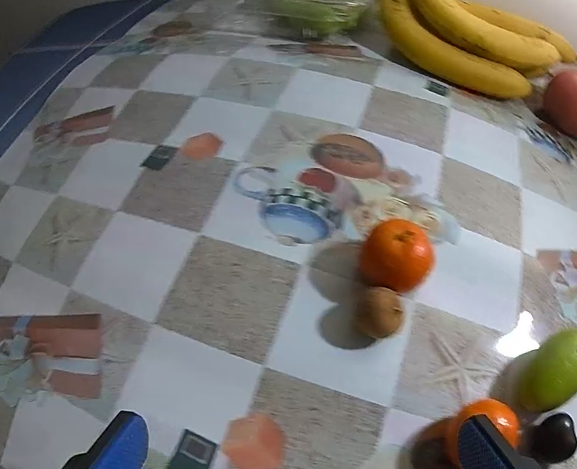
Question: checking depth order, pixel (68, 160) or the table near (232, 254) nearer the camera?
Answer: The table near (232, 254).

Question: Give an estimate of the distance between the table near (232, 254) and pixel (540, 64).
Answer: ~33.3 centimeters.

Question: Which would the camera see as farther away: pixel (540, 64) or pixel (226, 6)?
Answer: Pixel (226, 6).

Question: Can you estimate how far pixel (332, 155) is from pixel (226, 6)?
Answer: ~27.3 centimeters.

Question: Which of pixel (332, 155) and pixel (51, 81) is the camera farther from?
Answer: Pixel (51, 81).

